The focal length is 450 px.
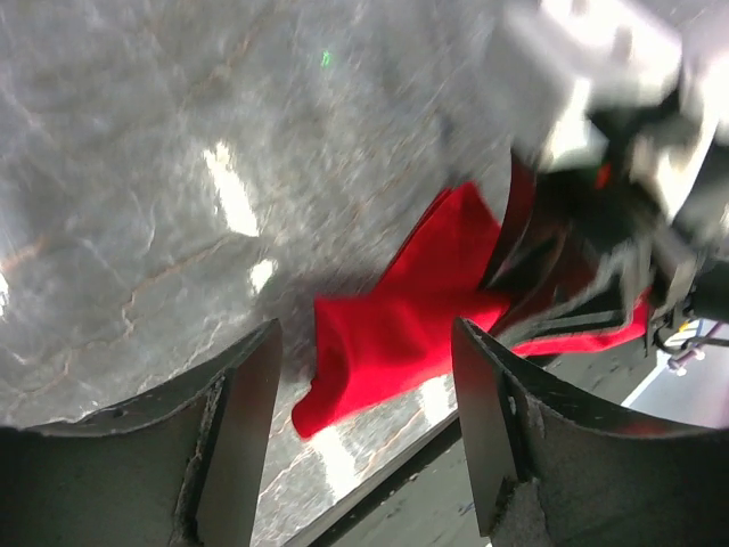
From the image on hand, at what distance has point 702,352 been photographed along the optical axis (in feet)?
1.704

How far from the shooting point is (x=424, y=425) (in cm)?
27.6

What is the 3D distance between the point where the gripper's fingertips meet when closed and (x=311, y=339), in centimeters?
7.1

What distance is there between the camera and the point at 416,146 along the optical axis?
0.224 m

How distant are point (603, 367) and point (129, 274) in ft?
1.263

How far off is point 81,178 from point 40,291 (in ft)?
0.131

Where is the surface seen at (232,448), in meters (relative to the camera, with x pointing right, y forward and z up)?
(-0.029, 0.095, -0.037)

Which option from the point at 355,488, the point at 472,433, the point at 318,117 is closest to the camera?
the point at 472,433

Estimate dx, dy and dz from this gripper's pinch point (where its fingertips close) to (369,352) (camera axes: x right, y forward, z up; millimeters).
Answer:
(1, 30, -12)

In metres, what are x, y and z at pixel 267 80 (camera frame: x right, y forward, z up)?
(-0.041, 0.174, 0.076)

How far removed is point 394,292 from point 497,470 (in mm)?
128

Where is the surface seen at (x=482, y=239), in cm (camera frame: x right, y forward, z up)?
(6.2, 25.0, 2.0)

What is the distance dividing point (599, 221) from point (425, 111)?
0.349 ft

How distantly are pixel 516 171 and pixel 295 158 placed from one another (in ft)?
0.310

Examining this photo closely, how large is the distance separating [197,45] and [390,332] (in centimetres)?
13.1

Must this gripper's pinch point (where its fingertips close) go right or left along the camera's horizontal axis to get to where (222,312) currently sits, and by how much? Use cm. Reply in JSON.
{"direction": "left", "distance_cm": 6.0}

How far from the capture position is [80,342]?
0.515 ft

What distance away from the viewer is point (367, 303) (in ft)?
0.642

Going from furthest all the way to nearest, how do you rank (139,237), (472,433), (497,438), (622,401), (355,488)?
(622,401)
(355,488)
(139,237)
(472,433)
(497,438)

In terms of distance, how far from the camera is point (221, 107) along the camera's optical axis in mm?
167

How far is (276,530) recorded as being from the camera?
8.94 inches

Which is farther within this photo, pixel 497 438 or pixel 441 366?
pixel 441 366

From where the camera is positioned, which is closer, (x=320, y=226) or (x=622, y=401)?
(x=320, y=226)

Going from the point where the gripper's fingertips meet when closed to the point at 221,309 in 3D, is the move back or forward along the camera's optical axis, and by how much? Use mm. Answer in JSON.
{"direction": "forward", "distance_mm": 35}

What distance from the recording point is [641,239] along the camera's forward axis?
0.146 metres

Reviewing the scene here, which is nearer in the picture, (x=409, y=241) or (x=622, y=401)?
(x=409, y=241)

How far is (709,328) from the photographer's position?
0.507m
